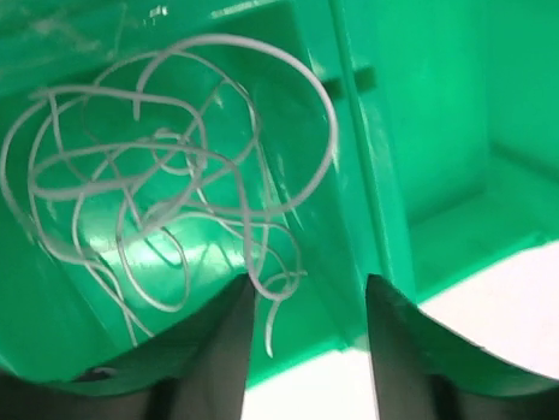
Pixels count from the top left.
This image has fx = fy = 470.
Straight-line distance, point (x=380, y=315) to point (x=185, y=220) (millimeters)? 121 millimeters
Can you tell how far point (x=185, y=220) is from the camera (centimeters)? 21.2 centimeters
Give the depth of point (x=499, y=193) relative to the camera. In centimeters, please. 25.8 centimeters
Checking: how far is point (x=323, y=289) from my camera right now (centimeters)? 21.6 centimeters
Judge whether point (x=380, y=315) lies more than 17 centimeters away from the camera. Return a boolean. false
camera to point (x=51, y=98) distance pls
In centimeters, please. 17.2 centimeters
